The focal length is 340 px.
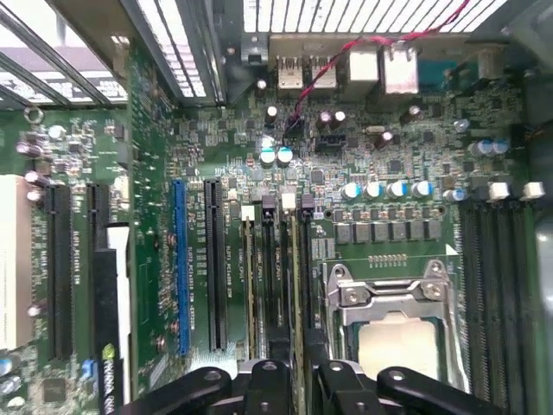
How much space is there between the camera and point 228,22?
0.482ft

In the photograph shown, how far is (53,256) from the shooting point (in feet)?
0.582

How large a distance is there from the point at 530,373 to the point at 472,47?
182mm

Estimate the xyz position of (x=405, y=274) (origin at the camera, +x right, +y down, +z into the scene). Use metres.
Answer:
(0.073, 0.035, 0.192)

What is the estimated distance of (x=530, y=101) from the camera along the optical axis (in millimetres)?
197

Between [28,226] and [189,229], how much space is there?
3.24 inches

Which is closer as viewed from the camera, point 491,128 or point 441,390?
point 441,390

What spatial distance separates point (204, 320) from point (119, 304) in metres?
0.076

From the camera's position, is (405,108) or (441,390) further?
(405,108)

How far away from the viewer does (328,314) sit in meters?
0.186

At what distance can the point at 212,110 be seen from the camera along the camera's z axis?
191mm

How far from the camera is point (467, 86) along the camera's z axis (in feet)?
0.626

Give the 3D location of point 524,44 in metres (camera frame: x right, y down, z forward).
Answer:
(0.116, -0.078, 0.158)

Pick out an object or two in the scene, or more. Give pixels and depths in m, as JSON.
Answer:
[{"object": "CPU socket", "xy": [393, 328], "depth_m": 0.184}]

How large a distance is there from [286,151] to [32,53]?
117 mm

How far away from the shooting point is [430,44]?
171 mm

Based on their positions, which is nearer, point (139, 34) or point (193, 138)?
point (139, 34)

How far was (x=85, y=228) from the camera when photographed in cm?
18.2
